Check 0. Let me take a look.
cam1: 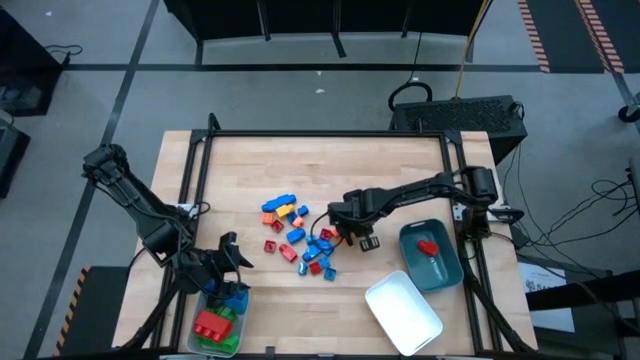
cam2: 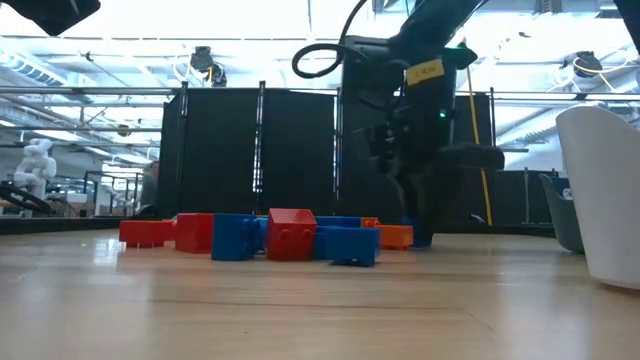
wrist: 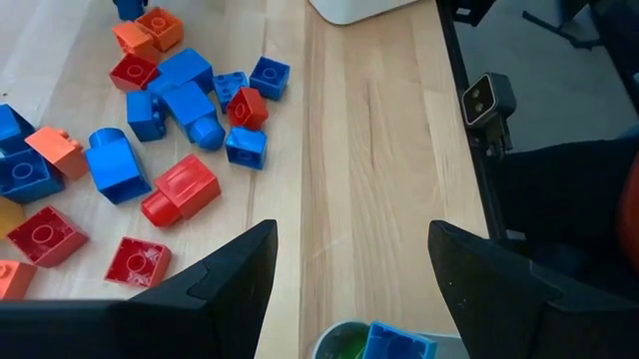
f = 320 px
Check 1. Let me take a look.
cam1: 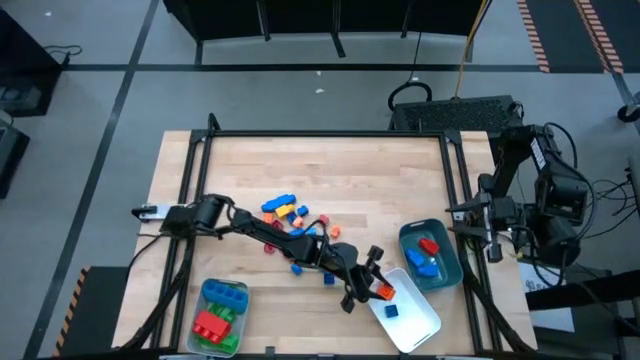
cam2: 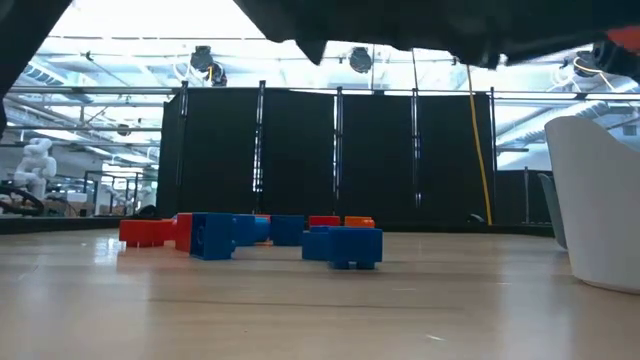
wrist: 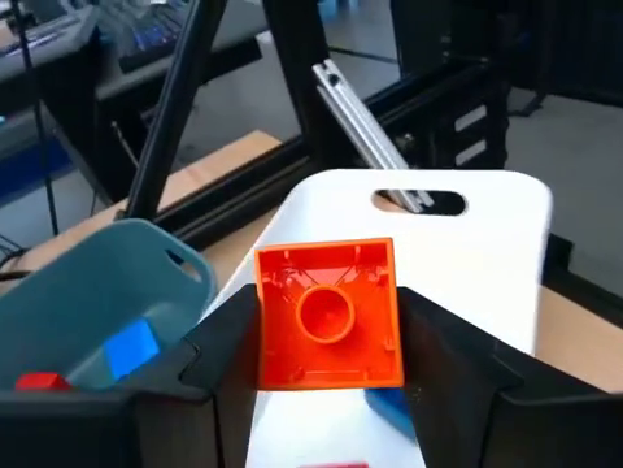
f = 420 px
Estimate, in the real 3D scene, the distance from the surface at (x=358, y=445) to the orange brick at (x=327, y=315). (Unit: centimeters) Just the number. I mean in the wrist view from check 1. 15.4
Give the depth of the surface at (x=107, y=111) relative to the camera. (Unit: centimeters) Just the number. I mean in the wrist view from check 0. 29.4
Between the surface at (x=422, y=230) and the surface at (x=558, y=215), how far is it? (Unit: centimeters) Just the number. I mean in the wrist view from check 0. 54.7
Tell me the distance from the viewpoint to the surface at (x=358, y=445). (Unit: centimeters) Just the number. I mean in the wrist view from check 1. 21.2
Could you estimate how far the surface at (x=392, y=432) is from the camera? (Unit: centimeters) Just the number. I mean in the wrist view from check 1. 21.3
